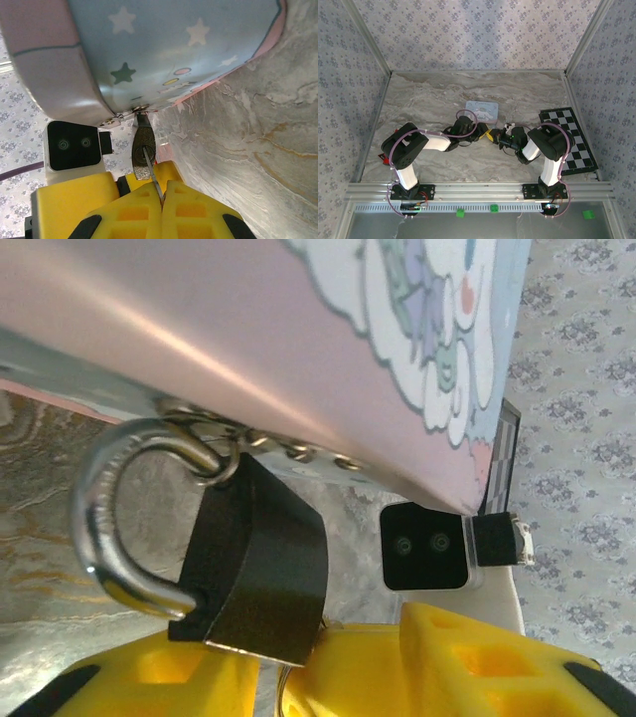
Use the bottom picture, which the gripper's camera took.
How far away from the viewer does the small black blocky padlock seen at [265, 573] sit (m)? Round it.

That's 0.07 metres.

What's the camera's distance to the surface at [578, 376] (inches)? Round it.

The surface at [578, 376] sits about 22 inches away.

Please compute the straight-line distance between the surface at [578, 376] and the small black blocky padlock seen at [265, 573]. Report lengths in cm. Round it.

It comes to 65 centimetres.

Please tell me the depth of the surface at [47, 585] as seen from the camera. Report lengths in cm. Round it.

I'd estimate 9 centimetres.

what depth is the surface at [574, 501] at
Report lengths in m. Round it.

Around 0.56 metres.

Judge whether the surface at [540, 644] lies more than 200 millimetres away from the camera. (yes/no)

No

